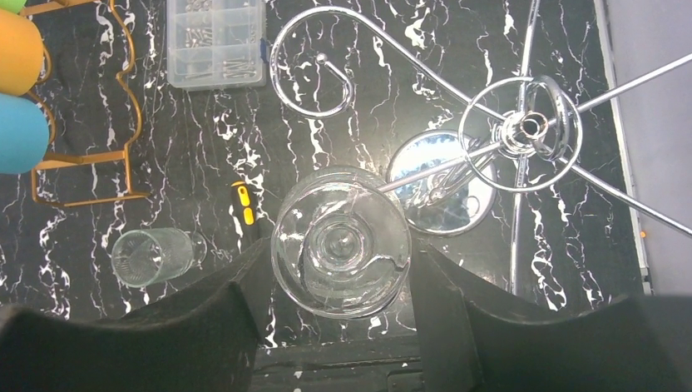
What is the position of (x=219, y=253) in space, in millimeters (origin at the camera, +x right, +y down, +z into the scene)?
(-187, 84, 529)

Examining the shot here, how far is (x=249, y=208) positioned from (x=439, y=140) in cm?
27.4

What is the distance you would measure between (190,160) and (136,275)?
184 mm

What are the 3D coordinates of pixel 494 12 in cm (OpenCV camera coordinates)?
(20.4, -25.2, 49.2)

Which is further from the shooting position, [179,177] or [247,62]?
[179,177]

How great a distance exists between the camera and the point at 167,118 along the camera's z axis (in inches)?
21.55

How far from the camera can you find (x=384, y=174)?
503 mm

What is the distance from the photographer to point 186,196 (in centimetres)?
53.9

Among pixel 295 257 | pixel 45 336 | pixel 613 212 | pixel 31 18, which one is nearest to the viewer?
pixel 45 336

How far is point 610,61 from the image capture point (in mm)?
469

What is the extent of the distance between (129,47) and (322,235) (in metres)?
0.58

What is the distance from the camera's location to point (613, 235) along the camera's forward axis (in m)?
0.46

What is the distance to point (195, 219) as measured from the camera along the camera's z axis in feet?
1.76

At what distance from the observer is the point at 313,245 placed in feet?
0.47

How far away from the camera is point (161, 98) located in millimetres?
550

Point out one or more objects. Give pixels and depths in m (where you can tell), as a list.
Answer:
- glass (341,237)
- rack (528,130): 0.168 m

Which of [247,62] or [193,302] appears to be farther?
[247,62]

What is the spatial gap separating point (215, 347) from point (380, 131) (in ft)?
1.49
